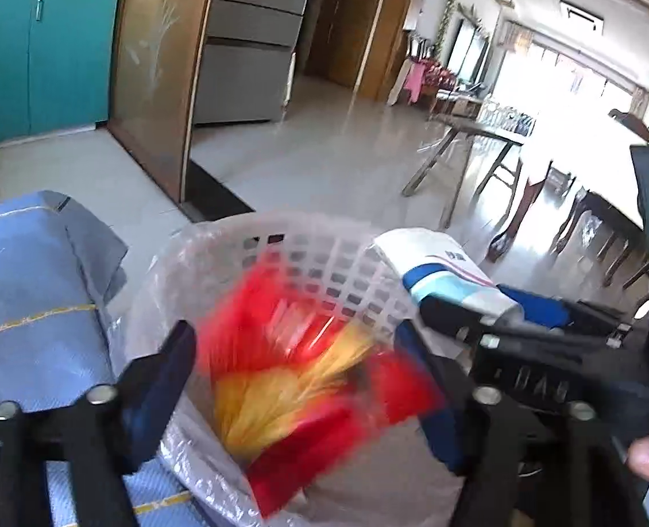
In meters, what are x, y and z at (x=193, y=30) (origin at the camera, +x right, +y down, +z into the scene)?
(-0.360, -0.657, 0.786)

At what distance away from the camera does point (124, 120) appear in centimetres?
128.0

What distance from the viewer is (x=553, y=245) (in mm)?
1794

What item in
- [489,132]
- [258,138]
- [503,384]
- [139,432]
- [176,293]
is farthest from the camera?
[258,138]

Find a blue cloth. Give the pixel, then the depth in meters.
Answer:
(13,279), 0.203 meters

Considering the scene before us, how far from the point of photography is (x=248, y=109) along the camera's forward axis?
73.67 inches

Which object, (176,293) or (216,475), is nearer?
(216,475)

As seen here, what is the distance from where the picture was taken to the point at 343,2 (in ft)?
11.746

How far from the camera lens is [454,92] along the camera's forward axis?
153.84 inches

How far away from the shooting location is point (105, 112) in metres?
1.367

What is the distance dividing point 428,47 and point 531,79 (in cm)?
204.7

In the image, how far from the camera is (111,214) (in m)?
0.956

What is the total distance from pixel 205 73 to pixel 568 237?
2.158 m

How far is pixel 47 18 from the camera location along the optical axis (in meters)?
0.844

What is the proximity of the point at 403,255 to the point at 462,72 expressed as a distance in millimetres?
5449

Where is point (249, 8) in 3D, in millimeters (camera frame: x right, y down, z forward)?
(-357, -1294, 1423)

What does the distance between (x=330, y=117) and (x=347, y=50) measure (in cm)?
198.5

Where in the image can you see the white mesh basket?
(306,245)

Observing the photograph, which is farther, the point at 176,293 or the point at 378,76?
the point at 378,76
